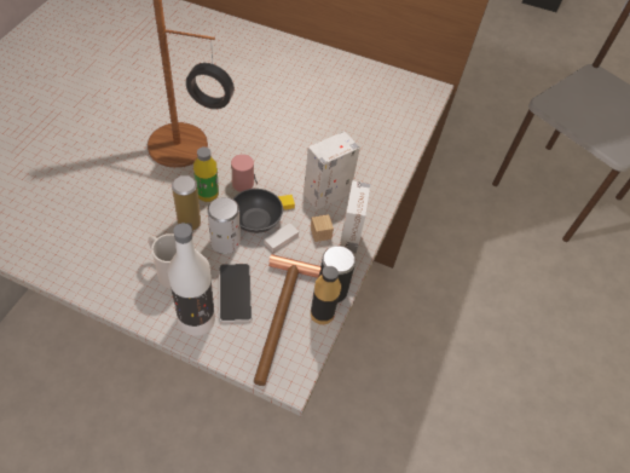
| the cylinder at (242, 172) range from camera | 4.5ft. |
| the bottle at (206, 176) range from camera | 4.3ft. |
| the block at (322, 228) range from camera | 4.3ft. |
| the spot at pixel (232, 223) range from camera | 4.0ft. |
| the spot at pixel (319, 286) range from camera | 3.7ft. |
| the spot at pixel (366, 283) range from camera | 7.8ft. |
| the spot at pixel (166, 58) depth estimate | 4.2ft. |
